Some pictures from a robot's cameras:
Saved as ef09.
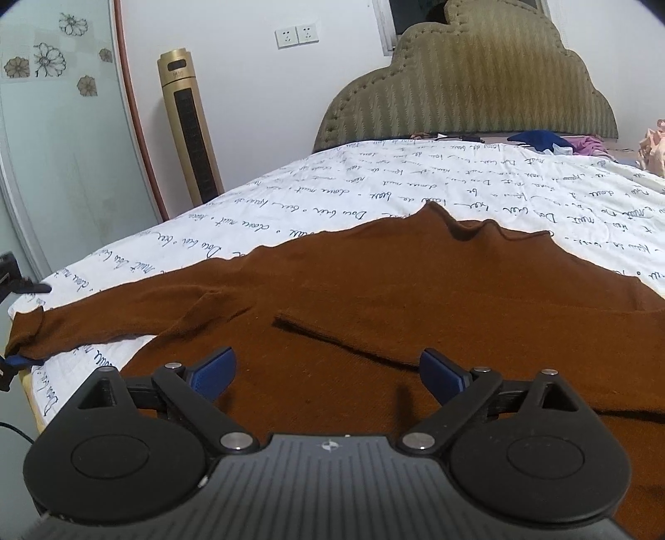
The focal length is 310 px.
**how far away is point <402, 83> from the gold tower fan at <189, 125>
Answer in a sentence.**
The distance is about 87.4 cm.

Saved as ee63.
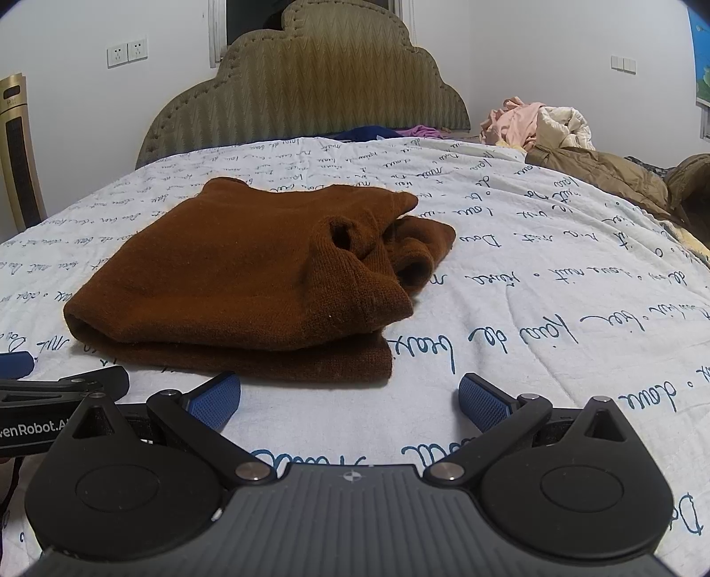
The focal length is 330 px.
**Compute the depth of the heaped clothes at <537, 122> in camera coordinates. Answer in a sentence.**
I'd estimate 78.9 cm.

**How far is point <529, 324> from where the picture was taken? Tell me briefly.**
18.2 cm from the camera.

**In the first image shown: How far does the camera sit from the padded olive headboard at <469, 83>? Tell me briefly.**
Maybe 111.4 cm.

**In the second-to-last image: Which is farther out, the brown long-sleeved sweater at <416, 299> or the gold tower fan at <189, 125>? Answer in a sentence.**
The gold tower fan lies farther out.

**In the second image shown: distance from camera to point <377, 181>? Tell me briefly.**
45.9 cm.

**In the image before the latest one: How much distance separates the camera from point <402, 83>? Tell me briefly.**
Roughly 110.2 cm from the viewpoint.

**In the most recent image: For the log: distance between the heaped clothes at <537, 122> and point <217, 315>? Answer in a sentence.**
The distance is about 104.9 cm.

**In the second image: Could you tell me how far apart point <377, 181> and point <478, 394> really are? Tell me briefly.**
Estimated: 39.9 cm.

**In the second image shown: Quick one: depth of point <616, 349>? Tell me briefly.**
Depth: 15.0 cm.

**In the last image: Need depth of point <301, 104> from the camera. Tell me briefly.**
Around 133.7 cm.

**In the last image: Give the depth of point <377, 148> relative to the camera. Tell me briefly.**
Approximately 67.5 cm.

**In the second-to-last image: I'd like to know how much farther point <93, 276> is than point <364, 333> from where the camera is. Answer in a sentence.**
It's 14.1 cm farther away.

